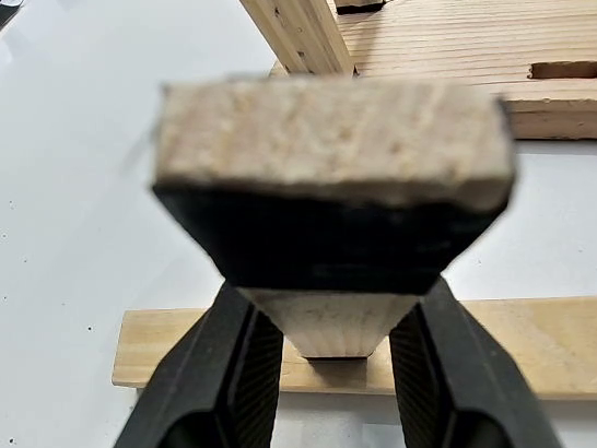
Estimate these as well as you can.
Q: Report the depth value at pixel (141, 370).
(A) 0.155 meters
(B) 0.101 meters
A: A
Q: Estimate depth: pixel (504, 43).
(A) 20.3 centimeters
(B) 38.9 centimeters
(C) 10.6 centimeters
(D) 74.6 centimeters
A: A
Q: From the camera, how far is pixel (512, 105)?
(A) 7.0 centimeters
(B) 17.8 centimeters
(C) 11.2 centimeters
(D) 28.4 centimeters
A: B
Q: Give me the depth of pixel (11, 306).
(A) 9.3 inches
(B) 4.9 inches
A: A
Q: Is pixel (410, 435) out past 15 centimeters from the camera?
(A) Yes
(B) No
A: B
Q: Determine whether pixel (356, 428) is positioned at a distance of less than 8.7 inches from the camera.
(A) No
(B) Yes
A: B
